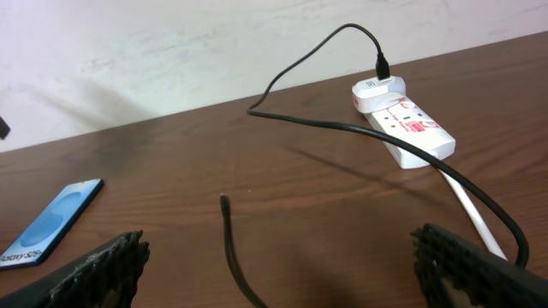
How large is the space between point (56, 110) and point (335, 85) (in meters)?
0.637

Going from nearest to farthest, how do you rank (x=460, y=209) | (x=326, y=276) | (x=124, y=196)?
1. (x=326, y=276)
2. (x=460, y=209)
3. (x=124, y=196)

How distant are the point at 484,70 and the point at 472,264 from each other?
530 mm

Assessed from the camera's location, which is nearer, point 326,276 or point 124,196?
point 326,276

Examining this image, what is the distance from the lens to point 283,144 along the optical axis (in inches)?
16.81

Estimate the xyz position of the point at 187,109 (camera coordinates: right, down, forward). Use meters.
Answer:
(-0.193, -0.100, 0.637)

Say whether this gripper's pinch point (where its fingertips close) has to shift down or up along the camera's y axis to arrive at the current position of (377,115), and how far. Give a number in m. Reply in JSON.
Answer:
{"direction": "up", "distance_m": 0.086}

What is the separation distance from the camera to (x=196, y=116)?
59.3 cm

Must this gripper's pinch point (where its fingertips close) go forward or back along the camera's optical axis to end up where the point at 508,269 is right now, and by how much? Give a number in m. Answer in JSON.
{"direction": "back", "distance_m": 0.032}

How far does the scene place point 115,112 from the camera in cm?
64.3

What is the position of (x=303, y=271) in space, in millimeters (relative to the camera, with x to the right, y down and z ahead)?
(29, 108, 250)

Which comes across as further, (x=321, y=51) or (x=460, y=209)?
(x=321, y=51)

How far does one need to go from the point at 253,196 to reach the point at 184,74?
36.6 cm

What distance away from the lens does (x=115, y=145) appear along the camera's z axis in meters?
0.580

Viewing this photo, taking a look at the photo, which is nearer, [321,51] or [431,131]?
[431,131]

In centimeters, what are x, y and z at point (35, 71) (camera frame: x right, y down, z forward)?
(-50.6, -17.4, 59.0)

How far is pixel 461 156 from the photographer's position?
1.047ft

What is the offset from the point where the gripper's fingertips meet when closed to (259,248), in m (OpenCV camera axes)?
(-0.012, 0.063, 0.188)

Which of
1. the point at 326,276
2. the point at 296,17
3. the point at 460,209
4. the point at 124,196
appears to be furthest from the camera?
the point at 296,17

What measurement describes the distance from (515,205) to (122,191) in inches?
19.23

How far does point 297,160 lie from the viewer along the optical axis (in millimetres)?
385

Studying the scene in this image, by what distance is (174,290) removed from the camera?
26.7 centimetres

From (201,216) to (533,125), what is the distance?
41.6 centimetres

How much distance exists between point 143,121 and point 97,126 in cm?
12.4

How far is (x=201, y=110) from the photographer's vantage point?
2.011 feet

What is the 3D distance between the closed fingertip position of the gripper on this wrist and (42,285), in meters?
0.062

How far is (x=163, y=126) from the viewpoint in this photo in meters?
0.597
